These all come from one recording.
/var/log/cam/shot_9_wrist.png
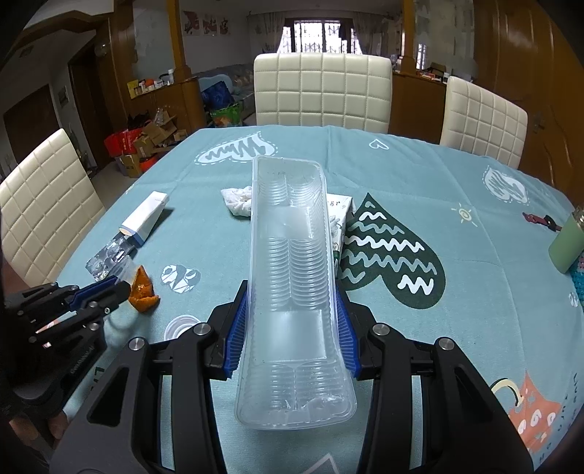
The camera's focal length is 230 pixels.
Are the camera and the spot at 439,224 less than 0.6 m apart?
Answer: yes
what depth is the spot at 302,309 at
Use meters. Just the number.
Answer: 0.125
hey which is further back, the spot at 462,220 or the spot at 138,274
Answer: spot at 462,220
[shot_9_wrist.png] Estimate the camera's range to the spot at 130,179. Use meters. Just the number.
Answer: 2.051
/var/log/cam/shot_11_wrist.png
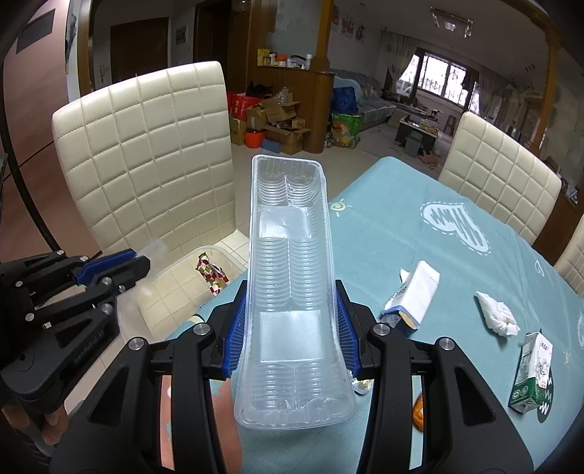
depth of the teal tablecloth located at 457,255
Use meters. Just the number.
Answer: 0.276
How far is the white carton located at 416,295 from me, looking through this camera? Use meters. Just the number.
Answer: 0.193
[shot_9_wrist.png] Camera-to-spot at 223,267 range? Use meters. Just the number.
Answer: 0.224
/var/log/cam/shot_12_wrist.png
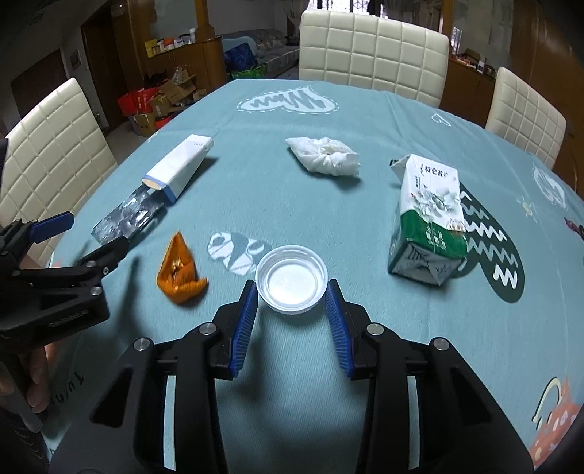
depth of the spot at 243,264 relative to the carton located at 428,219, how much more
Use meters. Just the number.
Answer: 0.025
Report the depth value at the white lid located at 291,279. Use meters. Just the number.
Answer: 0.130
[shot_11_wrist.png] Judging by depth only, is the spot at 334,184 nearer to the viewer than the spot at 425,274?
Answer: no
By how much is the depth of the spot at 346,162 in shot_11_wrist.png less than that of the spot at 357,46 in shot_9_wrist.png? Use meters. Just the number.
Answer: 1.587
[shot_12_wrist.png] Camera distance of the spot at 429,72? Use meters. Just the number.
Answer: 0.377
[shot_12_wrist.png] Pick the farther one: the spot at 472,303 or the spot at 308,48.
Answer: spot at 308,48
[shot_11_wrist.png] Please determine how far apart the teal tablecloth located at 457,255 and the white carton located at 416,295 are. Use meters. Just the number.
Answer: 0.156
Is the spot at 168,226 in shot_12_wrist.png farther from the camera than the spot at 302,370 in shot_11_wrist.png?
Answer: yes
